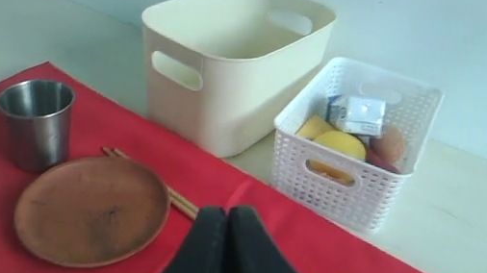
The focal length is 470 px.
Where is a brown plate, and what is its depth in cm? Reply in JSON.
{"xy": [94, 210], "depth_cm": 48.4}
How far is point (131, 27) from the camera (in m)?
0.903
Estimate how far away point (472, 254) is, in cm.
49.7
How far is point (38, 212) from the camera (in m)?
0.471
